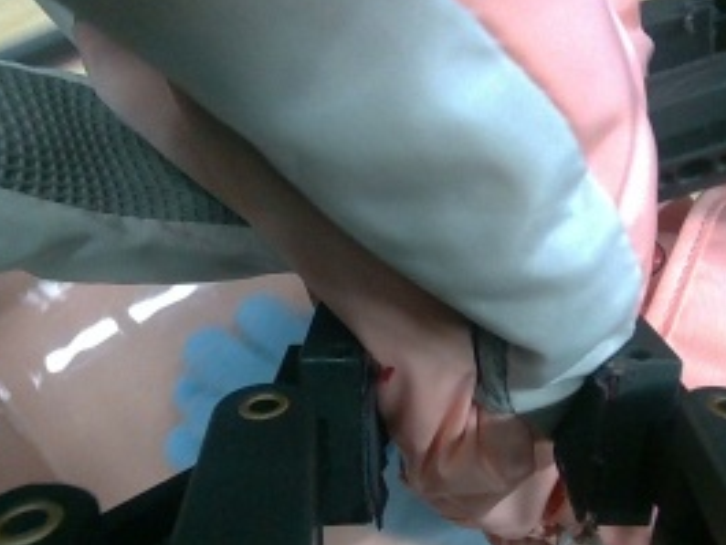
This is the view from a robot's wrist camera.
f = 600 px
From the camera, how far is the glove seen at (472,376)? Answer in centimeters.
8.3
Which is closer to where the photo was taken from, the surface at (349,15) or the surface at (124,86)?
surface at (349,15)
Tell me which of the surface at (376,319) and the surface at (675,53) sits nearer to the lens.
surface at (376,319)
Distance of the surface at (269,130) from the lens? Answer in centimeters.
5.9
